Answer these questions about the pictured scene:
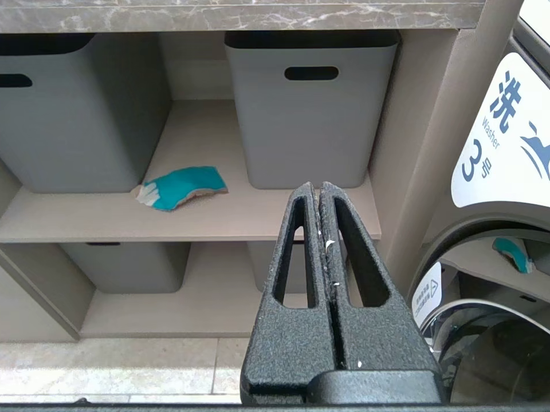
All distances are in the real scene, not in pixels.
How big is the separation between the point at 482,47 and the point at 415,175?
17.5 centimetres

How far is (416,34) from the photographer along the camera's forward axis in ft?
1.512

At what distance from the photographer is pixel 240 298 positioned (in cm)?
104.3

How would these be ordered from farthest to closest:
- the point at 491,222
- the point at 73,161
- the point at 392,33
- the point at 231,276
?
the point at 231,276 → the point at 73,161 → the point at 392,33 → the point at 491,222

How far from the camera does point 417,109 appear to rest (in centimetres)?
46.5

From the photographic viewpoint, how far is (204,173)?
781 mm

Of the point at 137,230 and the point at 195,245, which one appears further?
the point at 195,245

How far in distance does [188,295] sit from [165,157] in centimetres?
42.7

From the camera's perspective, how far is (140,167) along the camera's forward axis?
75.8 cm

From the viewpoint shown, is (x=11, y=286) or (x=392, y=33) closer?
(x=392, y=33)

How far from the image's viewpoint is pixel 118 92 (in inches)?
25.70

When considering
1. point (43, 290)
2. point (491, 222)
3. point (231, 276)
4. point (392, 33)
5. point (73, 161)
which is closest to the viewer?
point (491, 222)

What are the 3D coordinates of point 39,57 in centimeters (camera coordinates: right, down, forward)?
(-33.6, -21.3, 53.4)

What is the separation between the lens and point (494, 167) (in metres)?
0.287

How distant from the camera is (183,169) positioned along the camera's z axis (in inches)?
31.12

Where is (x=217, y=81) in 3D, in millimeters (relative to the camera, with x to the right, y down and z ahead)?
(-142, -309, 921)

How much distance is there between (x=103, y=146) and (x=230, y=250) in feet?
1.869

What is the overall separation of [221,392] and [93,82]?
75.1cm

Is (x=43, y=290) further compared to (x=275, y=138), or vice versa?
(x=43, y=290)

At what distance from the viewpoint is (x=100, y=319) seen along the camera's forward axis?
101.9 cm

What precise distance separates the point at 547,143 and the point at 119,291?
1064 mm

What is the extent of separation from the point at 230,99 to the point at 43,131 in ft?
1.503

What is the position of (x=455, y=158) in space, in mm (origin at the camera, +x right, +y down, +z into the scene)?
(228, -60, 458)
